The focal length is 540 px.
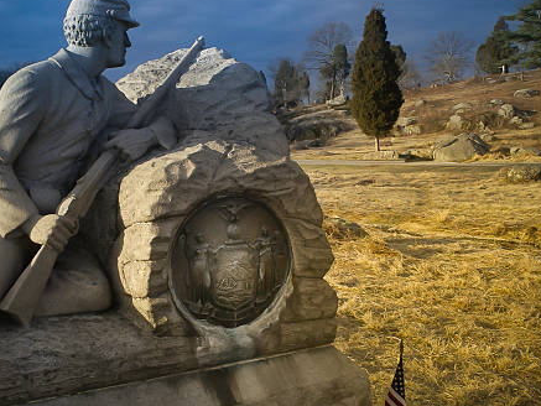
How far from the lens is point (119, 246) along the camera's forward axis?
2381 mm

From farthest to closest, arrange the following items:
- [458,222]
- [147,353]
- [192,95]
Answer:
[458,222] > [192,95] > [147,353]

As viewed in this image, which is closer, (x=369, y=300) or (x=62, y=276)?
(x=62, y=276)

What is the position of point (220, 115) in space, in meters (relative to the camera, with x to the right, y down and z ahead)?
(-0.27, -0.47, 2.91)

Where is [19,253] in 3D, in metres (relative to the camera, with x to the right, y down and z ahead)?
(-1.08, 0.22, 2.27)

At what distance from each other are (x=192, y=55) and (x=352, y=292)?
3.09 m

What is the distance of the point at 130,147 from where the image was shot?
100 inches

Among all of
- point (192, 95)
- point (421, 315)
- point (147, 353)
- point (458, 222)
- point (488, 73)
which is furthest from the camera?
point (488, 73)

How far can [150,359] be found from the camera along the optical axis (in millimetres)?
2220

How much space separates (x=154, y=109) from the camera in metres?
2.85

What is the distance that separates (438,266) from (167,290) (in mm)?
4296

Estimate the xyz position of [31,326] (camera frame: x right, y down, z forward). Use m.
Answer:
(-0.98, 0.51, 2.18)

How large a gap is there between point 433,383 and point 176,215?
2.31 m

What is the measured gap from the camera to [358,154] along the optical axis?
61.4ft

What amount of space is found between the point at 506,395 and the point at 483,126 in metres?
18.9

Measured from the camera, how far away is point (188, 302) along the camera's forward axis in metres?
2.37

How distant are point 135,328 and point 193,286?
12.1 inches

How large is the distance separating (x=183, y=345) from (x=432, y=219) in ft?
21.5

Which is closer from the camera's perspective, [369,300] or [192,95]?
[192,95]

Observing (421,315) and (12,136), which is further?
(421,315)

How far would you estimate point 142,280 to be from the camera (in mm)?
2196

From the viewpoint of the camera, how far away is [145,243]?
7.19ft

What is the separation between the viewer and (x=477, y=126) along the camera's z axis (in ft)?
68.6
